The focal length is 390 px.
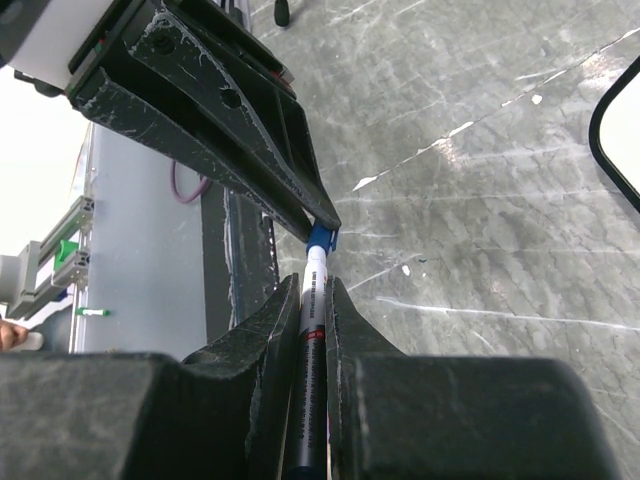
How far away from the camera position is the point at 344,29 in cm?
39.2

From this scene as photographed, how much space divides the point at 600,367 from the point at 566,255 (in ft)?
0.201

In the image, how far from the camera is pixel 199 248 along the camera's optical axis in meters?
0.481

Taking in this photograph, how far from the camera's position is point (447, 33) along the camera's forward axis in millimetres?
308

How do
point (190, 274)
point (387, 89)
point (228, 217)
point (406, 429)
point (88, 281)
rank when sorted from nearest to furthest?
point (406, 429) → point (387, 89) → point (228, 217) → point (190, 274) → point (88, 281)

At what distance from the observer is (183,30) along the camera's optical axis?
14.8cm

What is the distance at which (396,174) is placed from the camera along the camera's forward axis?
313 millimetres

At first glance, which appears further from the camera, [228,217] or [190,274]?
[190,274]

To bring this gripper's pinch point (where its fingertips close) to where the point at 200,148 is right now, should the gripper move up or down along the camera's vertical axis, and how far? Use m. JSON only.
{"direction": "up", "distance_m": 0.060}

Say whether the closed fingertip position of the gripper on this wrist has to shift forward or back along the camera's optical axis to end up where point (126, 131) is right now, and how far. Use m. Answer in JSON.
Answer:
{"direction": "forward", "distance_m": 0.021}

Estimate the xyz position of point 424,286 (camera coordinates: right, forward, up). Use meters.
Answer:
(0.068, 0.277, -0.034)

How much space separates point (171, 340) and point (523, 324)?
40.5 cm

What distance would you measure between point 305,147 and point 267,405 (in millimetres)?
168

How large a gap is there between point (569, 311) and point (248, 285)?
0.939ft

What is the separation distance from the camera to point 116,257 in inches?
25.76

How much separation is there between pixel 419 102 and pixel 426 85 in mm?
14

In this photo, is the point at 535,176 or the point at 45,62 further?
the point at 535,176

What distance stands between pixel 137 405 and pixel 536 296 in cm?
24.1

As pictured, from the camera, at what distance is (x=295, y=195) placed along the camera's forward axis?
0.632 ft

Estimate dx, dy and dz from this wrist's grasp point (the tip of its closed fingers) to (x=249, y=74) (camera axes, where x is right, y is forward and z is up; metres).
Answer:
(-0.033, 0.043, 0.099)

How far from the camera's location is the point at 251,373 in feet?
0.203

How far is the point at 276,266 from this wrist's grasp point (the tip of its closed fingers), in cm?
24.2

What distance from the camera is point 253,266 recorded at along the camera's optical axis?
1.333 ft

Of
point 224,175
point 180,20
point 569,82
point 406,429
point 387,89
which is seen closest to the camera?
point 406,429

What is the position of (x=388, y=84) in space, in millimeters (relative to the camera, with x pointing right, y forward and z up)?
(53, 339, 133)

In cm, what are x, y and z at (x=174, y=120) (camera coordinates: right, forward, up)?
(-6.7, 17.2, 5.2)

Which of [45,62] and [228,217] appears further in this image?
[228,217]
